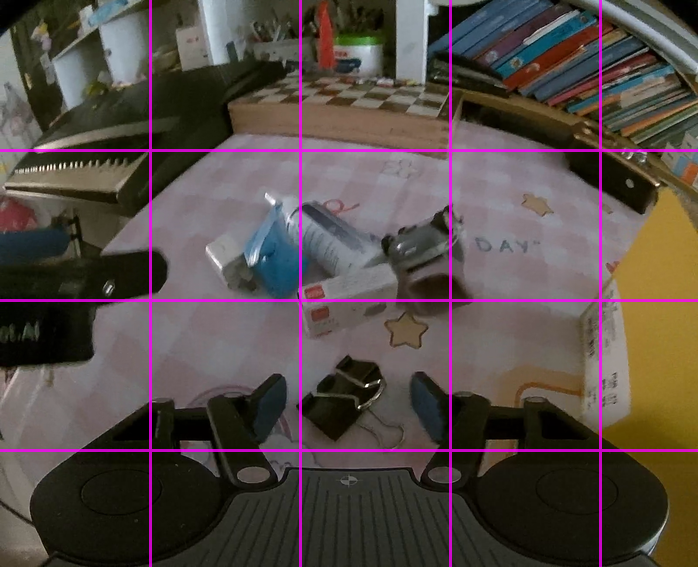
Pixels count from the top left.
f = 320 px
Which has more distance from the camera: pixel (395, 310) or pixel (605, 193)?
My answer is pixel (605, 193).

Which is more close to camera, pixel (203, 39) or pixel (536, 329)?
The closer one is pixel (536, 329).

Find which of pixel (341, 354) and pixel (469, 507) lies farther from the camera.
Pixel (341, 354) is further.

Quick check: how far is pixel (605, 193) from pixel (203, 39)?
30.7 inches

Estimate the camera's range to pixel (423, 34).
12.6 inches, roughly.

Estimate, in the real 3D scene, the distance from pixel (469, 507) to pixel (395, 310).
It comes to 6.3 inches.

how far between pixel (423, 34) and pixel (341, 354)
About 16.6 inches.

